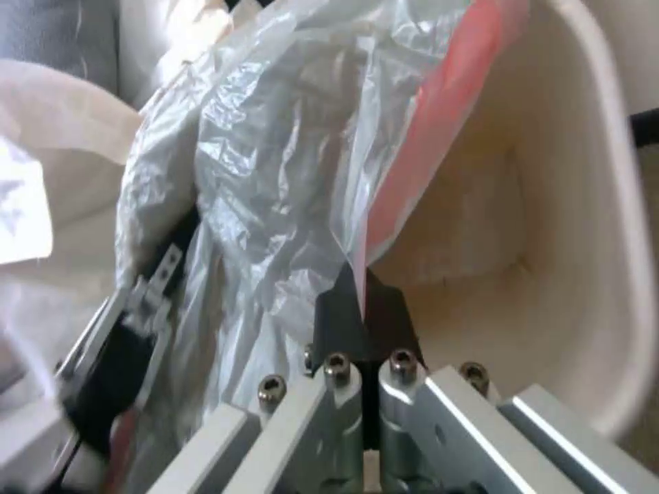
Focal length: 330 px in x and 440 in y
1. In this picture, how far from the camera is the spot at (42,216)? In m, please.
About 0.302 metres
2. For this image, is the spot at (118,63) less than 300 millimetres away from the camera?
No
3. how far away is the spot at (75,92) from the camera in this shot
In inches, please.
About 13.8 inches
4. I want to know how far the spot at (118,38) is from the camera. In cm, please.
About 58.2 centimetres
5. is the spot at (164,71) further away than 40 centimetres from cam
Yes
